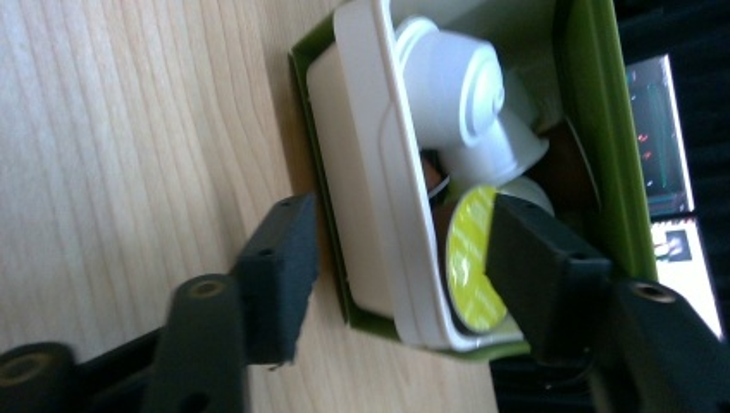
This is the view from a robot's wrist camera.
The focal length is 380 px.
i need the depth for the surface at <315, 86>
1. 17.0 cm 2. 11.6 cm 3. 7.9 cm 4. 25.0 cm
1.
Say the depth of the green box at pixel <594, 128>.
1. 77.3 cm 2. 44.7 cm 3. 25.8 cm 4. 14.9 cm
4.
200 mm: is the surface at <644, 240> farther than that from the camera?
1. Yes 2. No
2.
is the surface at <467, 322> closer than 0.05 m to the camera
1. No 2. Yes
1.
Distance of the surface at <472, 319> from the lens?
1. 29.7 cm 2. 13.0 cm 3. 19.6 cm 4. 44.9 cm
2.
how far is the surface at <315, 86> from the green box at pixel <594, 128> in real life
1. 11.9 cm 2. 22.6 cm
1.
